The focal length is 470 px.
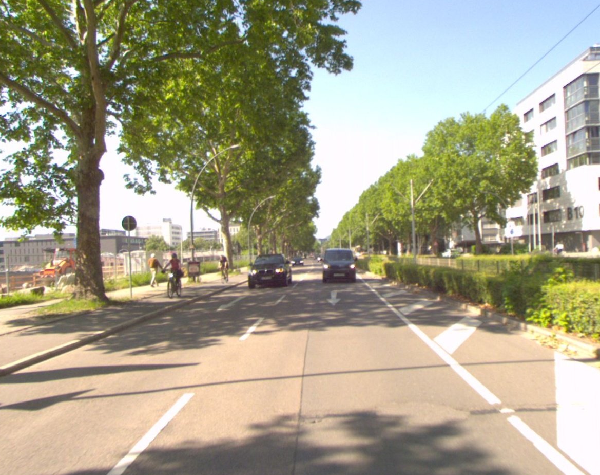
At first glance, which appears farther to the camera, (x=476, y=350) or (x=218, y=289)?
(x=218, y=289)

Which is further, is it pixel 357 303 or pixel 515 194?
pixel 515 194

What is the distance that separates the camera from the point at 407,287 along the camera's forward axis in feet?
69.3

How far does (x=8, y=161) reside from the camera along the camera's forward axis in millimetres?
14279

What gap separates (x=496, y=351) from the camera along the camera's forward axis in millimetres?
7627

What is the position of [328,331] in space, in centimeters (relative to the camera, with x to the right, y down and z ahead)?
(67, 213, 1041)

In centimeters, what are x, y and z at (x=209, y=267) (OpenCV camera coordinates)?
(-880, 296, 4627)

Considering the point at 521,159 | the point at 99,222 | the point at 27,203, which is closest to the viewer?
the point at 27,203

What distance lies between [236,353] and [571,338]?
5.67m

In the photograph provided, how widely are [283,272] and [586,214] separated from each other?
1998 inches

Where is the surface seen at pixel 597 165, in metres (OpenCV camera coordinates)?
(37.38, -9.00, 57.20)

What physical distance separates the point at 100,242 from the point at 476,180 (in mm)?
51918

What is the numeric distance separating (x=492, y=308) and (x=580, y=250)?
59.5 meters

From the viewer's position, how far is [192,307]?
16.7 m

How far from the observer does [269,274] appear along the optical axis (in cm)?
2316

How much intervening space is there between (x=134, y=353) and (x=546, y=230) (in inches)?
2830

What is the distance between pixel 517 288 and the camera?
969 cm

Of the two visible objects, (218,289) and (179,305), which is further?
(218,289)

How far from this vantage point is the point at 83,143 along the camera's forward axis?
15.9 metres

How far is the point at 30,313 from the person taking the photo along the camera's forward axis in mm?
14640

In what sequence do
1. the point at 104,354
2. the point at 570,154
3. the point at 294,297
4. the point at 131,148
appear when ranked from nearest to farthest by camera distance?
1. the point at 104,354
2. the point at 294,297
3. the point at 131,148
4. the point at 570,154

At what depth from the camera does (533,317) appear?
350 inches

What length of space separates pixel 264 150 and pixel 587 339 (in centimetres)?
3943
